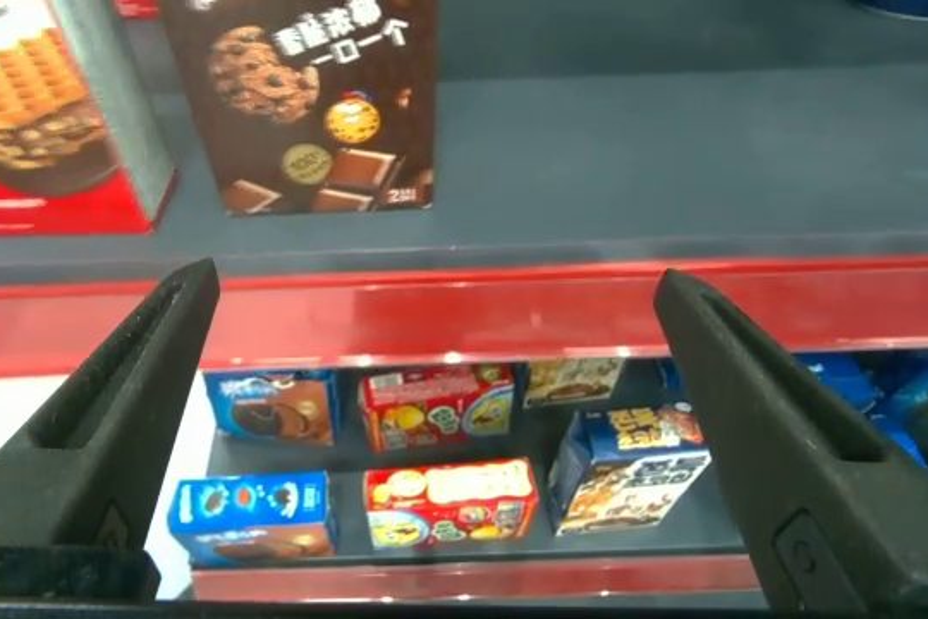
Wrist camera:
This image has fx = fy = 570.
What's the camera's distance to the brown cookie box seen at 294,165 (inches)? 8.7 in
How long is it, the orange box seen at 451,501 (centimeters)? 13.9 cm
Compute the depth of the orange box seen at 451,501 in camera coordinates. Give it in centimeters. 45.6 cm
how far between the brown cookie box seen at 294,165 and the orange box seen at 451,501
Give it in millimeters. 326 mm
